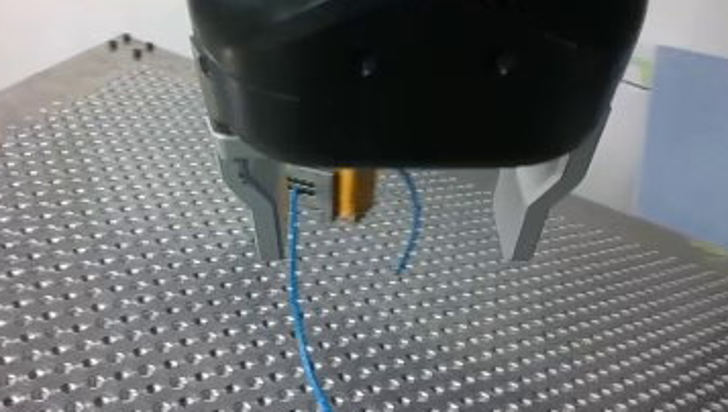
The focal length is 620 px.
Q: Give the depth of the point at column 98, row 392 relative to the camera. Give it in cm. Round it.
A: About 34 centimeters
Q: Give me the range from the camera to the point at column 164, row 386. Give it in cm. Round it.
A: About 36 centimeters
Q: Which one is closer to the lens, the point at column 561, row 302 or the point at column 712, row 131, in this image?
A: The point at column 561, row 302
Q: The point at column 117, row 282 vs the point at column 478, row 178, which is nearer the lens?
A: The point at column 117, row 282
Q: Give the depth of the point at column 651, row 294 relative to the camera. Give it in cm. Round it.
A: About 58 centimeters
Q: Not the pixel distance, the real one: how far is the point at column 98, row 392 from the point at column 712, row 131? Give it in cm. Round it.
A: About 97 centimeters
Q: I'd like to know the distance between the point at column 164, row 386 and the point at column 117, row 282. Give it in cm. Round it.
A: About 9 centimeters
